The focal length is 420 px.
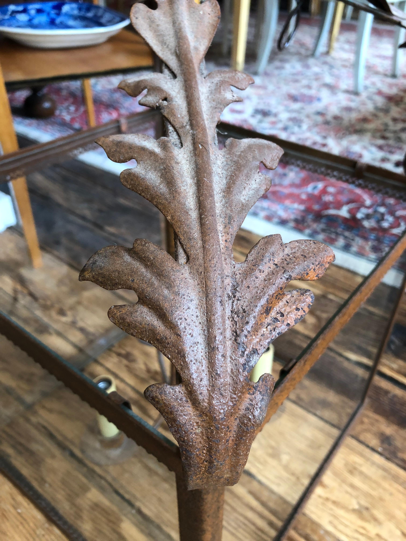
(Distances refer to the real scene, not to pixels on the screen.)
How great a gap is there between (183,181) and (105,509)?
0.47m

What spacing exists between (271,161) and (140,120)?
0.39m

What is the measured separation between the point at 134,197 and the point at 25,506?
34.3 inches

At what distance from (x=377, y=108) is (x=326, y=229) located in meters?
1.08

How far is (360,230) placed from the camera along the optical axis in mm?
1186

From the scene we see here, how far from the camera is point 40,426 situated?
0.65m

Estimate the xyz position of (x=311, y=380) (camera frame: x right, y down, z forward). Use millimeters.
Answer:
(185, 187, 719)

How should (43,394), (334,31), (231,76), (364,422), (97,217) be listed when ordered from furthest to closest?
(334,31) > (97,217) > (364,422) > (43,394) > (231,76)

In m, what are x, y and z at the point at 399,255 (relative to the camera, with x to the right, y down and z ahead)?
(0.23, -0.02, 0.50)

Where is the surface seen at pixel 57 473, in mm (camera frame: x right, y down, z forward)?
(-202, 283, 589)

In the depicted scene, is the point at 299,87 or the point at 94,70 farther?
the point at 299,87

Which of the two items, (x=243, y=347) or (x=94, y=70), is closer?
(x=243, y=347)

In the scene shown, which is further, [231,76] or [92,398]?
[231,76]

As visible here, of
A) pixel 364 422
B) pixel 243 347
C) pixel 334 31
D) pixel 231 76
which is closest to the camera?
pixel 243 347

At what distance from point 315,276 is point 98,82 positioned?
87.5 inches

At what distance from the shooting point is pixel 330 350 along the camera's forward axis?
67 centimetres

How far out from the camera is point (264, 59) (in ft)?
7.89

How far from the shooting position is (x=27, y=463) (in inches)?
23.9

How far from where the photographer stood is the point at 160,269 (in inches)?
10.8

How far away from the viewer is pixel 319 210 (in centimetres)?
130

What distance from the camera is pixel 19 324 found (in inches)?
15.2

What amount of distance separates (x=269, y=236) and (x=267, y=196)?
1160 millimetres

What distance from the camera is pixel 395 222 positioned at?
3.79 feet
